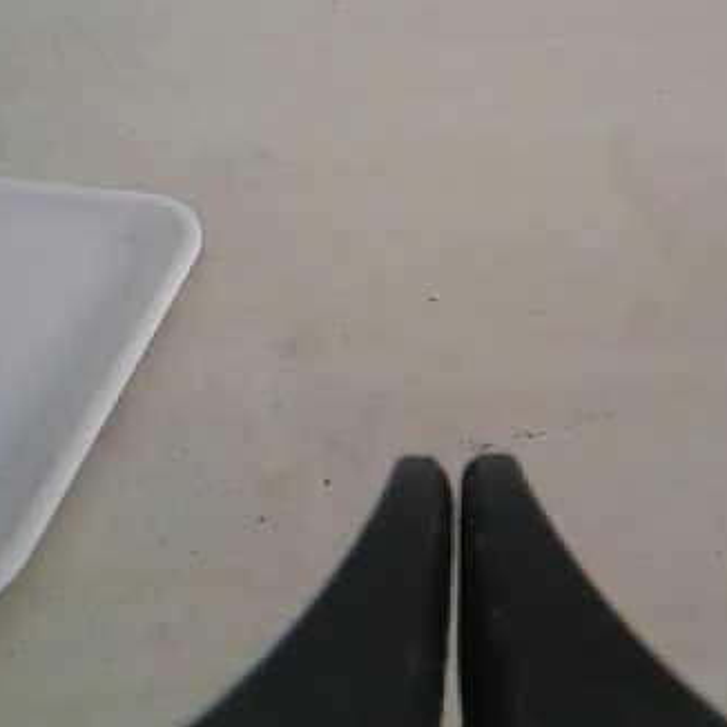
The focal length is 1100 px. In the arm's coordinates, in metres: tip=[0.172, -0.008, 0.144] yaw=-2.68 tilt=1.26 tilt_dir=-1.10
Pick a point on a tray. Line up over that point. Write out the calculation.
Tray: at (99, 328)
Where the gripper would land: below the image
Offset right in the image ~ -0.126 m
Offset up in the image ~ 0.203 m
Image right, in the arm's axes = (cos(yaw), sin(yaw)) = (cos(-2.68), sin(-2.68)) = (-0.895, -0.445)
Image up, in the arm's axes = (-sin(yaw), cos(yaw)) = (0.445, -0.895)
Move = offset right * image right + offset up * image up = -0.126 * (-0.895, -0.445) + 0.203 * (0.445, -0.895) = (0.203, -0.126) m
Goal = tip + move = (0.172, -0.008) + (0.203, -0.126) = (0.375, -0.134) m
Distance to move = sqrt(0.203**2 + (-0.126)**2) = 0.239 m
Already lined up (within 0.02 m)? 0.239 >= 0.02, so no
